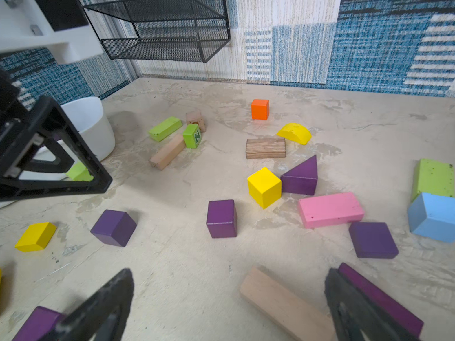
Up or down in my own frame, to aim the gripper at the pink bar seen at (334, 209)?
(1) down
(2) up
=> 1
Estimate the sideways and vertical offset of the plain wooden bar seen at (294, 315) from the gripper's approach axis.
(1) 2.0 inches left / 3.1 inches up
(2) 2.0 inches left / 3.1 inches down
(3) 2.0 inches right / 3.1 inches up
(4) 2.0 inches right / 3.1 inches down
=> 4
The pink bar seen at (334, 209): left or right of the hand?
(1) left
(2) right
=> 2
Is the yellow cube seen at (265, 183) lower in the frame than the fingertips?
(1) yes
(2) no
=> 2
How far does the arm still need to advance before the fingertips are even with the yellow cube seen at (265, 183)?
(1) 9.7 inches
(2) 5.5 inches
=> 2
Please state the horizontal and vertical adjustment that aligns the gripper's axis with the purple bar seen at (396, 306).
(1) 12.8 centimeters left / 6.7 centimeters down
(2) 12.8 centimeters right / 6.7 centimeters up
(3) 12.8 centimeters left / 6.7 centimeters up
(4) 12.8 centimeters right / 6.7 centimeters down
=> 4
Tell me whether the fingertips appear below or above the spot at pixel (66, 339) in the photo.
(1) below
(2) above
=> 2
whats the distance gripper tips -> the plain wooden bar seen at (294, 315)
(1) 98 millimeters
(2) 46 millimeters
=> 1
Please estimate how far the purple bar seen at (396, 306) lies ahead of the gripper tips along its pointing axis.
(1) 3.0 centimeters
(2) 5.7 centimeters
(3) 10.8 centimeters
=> 1
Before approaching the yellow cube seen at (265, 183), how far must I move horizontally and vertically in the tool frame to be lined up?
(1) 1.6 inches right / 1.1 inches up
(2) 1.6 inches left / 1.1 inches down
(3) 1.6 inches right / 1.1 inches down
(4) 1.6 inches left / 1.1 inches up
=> 3
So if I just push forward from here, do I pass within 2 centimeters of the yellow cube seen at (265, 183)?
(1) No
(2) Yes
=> 1
